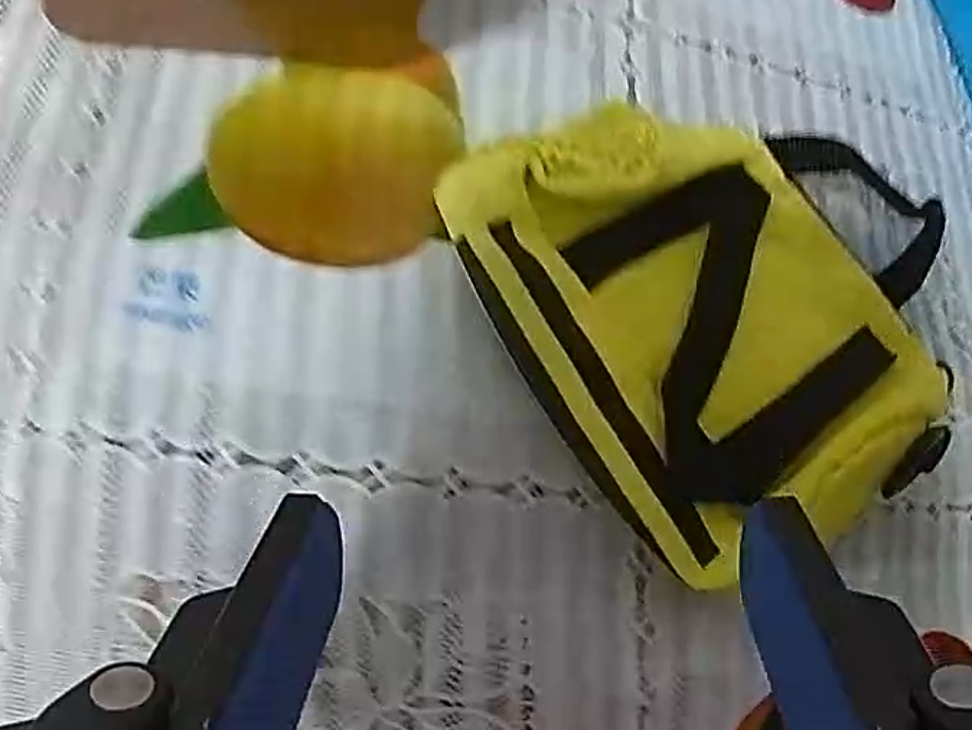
Q: How wide is the yellow pouch, for grasping purposes in centimeters?
A: approx. 9.5cm
